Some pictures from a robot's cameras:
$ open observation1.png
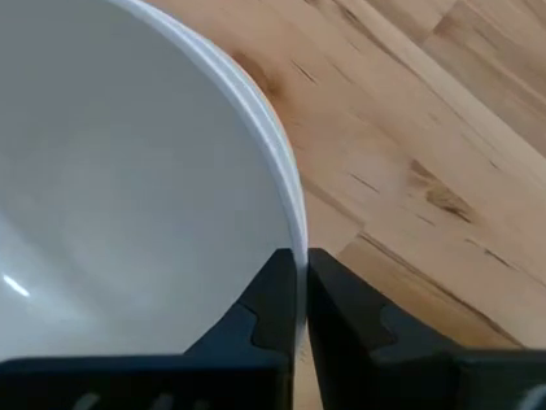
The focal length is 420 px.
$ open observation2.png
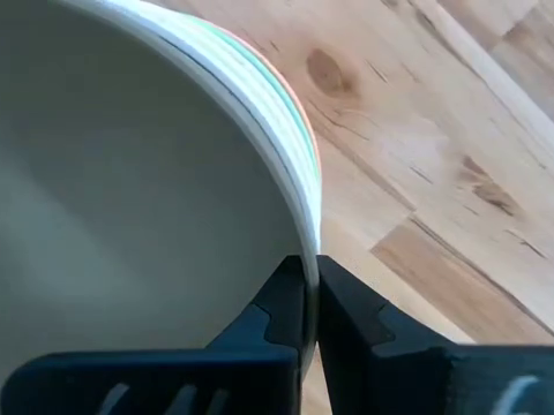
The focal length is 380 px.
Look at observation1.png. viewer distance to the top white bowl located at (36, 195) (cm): 14.3
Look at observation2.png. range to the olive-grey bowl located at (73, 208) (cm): 14.1
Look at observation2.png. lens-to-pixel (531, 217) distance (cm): 23.7
